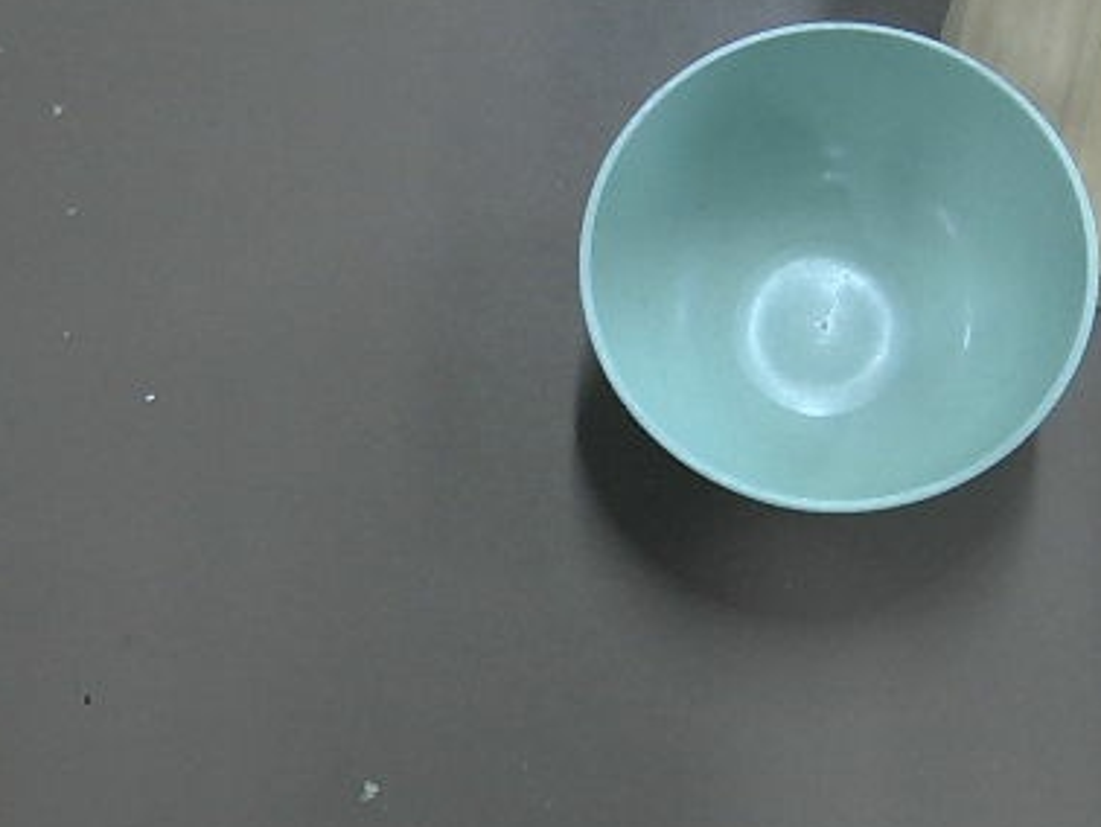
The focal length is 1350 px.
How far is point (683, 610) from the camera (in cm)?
39.4
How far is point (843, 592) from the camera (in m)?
0.392
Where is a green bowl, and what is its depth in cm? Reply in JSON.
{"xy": [846, 263], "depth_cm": 40.0}
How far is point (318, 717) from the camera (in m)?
0.393
